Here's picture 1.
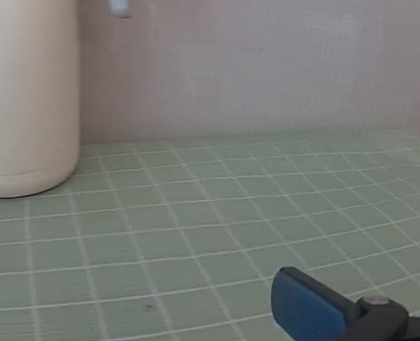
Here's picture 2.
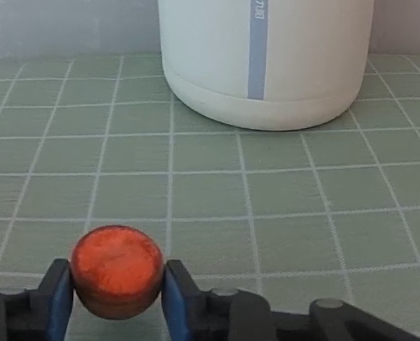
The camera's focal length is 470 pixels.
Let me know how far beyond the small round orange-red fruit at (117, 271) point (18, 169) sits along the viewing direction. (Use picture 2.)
12.0 cm
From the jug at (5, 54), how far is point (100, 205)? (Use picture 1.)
13.6 cm
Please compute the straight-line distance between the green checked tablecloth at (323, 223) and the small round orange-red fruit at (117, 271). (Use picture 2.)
11.9 cm
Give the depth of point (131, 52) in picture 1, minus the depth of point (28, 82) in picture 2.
16.4 cm
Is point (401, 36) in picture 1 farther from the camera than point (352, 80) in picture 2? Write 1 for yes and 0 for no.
1
